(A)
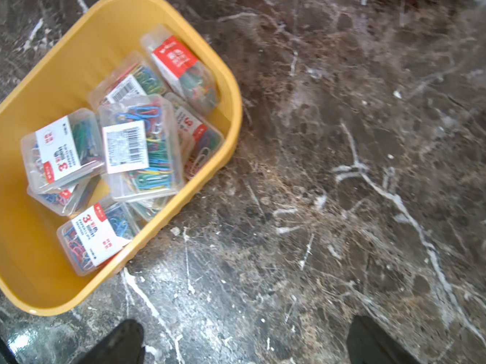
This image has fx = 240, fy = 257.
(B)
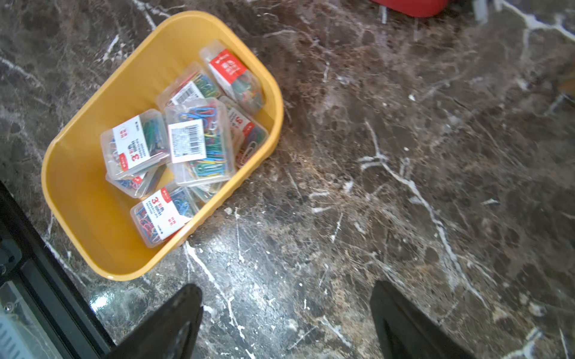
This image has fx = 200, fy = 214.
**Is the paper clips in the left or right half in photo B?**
left

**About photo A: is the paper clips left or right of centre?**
left

